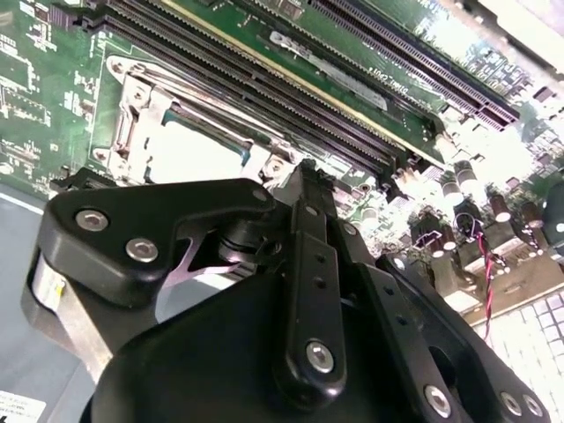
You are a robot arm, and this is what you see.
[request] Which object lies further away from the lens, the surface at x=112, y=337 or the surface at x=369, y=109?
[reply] the surface at x=369, y=109
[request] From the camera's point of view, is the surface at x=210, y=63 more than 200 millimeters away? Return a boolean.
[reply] false
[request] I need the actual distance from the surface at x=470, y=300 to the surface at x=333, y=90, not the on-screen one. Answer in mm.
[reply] 135 millimeters
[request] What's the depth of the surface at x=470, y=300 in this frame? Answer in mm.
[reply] 179 millimeters
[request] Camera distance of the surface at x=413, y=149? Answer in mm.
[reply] 119 millimeters
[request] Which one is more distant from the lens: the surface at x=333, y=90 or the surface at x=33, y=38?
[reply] the surface at x=33, y=38
